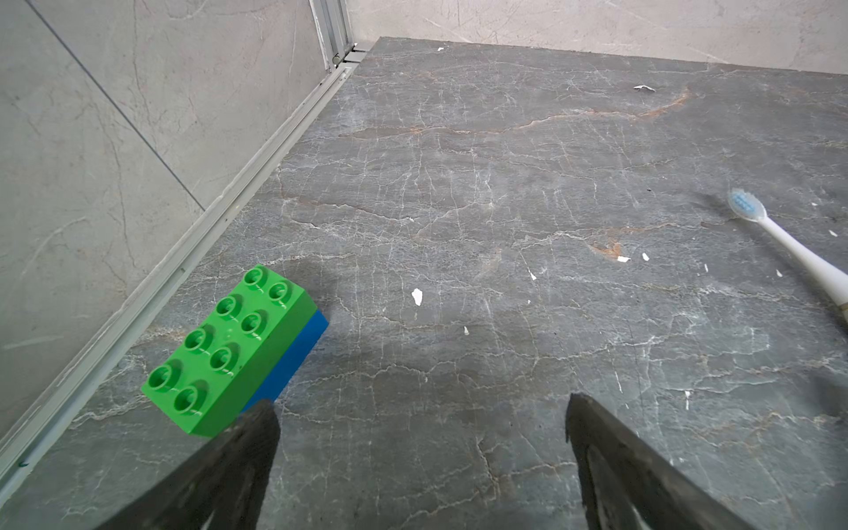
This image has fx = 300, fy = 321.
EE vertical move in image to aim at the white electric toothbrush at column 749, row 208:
up
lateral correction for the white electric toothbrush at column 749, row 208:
right
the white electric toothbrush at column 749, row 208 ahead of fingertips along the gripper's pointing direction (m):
0.111
